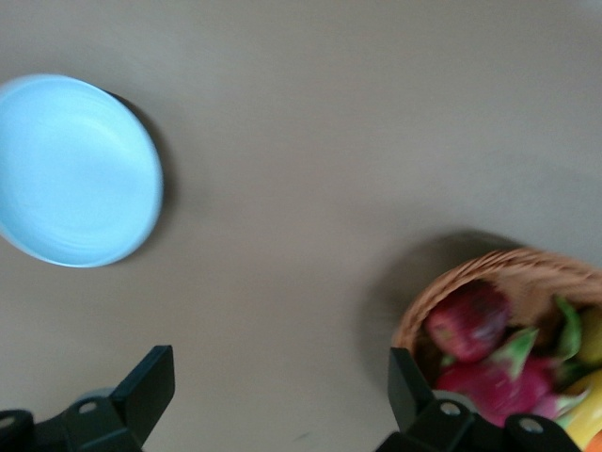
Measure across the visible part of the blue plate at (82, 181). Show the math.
True size ≈ 19.6 cm
Edge pixels: (81, 81), (81, 266)
Size in the image = 266 − 81 = 185 px
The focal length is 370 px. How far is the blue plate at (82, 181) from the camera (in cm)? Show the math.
Distance = focal length × true size ÷ size in the image = 370 × 19.6 ÷ 185 = 39.2 cm
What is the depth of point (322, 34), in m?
0.366
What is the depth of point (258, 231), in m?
0.415
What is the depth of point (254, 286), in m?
0.430
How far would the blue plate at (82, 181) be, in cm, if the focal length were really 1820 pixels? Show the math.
Distance = focal length × true size ÷ size in the image = 1820 × 19.6 ÷ 185 = 192.8 cm
